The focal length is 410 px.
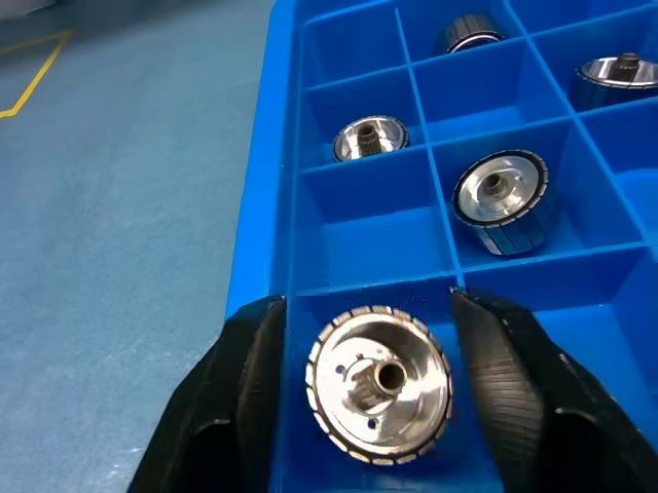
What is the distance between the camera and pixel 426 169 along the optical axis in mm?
162

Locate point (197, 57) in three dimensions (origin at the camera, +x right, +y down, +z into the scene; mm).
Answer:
(-100, -147, 306)

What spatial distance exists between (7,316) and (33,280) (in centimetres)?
2.1

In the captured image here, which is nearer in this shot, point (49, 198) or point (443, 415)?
point (443, 415)

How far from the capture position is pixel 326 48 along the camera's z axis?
8.55 inches

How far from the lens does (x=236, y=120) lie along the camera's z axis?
0.25m

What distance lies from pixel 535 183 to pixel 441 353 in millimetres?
73

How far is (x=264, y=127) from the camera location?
16.2 cm

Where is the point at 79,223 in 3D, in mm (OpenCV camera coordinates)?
(-146, -15, 234)

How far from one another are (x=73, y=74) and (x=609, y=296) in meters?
0.41

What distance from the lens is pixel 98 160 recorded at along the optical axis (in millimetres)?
263

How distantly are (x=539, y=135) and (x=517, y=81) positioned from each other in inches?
1.96

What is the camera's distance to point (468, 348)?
9.7 cm

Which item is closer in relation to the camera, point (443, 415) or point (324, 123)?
point (443, 415)

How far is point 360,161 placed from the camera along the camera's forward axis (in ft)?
0.52

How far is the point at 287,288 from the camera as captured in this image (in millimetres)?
127

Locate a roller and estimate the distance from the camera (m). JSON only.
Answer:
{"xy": [378, 382], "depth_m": 0.105}
